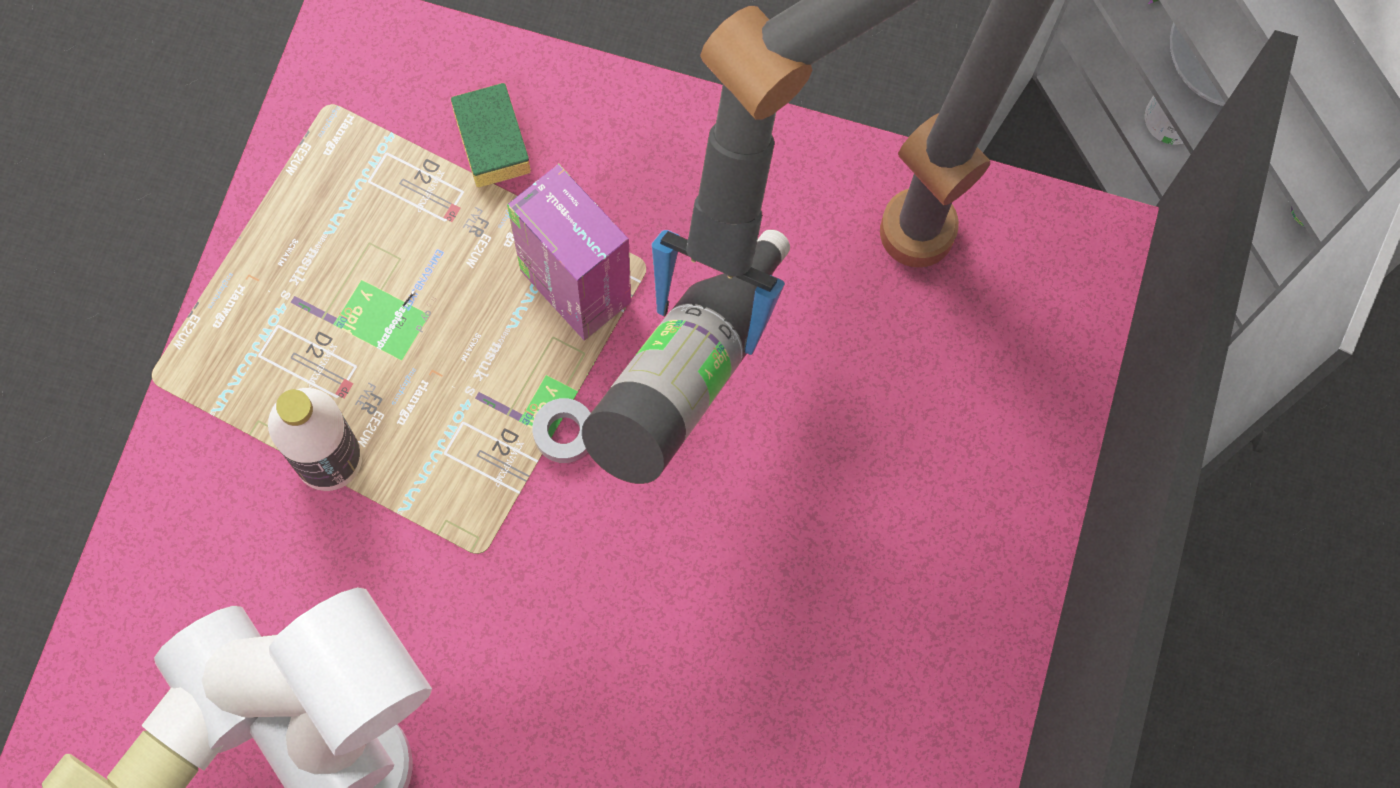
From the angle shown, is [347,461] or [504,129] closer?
[347,461]

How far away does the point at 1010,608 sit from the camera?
1765mm

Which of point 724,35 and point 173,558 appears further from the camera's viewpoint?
point 173,558

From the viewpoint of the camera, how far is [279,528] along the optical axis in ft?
5.809

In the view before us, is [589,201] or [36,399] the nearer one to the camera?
[589,201]

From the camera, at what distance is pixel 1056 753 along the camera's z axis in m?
1.578

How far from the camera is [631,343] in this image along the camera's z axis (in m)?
1.832

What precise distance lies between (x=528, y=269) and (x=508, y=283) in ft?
0.145

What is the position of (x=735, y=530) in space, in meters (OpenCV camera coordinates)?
(0.034, 0.131, 1.780)

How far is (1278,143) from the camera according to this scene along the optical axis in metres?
2.248

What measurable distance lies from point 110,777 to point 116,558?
11.77 inches

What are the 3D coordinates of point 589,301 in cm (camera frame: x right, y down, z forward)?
(-10.4, -8.7, 173.8)

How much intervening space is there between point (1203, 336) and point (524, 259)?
0.660m

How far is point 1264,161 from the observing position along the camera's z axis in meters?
1.508

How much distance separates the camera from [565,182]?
5.542ft

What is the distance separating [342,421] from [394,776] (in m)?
0.325

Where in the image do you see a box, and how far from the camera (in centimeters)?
[571,251], 167.0 centimeters

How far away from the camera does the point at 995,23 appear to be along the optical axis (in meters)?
1.458
